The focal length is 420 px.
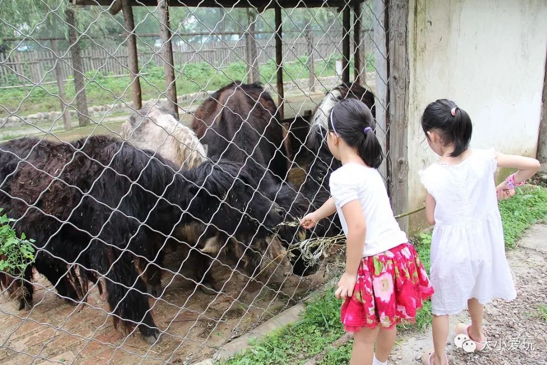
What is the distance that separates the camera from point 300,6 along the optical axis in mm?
6967

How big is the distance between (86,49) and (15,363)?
51.1ft

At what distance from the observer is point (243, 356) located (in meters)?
2.62

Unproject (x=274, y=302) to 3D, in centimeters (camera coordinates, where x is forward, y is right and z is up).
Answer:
(344, 0, -98)

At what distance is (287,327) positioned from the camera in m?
2.89

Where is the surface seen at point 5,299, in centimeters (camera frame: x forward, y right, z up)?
(394, -248, -109)

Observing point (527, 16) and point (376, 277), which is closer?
point (376, 277)

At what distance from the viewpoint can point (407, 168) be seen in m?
3.47

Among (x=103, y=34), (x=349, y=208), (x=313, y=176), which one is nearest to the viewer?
(x=349, y=208)

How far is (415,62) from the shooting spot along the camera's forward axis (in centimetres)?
377

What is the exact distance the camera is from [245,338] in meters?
2.82

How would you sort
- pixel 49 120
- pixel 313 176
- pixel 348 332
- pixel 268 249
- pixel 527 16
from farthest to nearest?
pixel 49 120 → pixel 527 16 → pixel 313 176 → pixel 268 249 → pixel 348 332

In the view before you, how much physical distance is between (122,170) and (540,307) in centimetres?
304

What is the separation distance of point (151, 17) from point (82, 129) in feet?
45.6

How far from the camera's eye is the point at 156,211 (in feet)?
10.6

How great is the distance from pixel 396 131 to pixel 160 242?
2164 mm

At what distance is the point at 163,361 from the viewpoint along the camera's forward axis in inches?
112

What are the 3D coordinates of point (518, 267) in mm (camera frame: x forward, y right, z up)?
(3554, 2062, -714)

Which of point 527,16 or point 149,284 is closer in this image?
point 149,284

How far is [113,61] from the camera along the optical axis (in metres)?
14.6

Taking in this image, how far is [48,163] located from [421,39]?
323 centimetres

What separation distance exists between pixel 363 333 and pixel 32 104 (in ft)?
49.7

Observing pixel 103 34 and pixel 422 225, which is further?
pixel 103 34
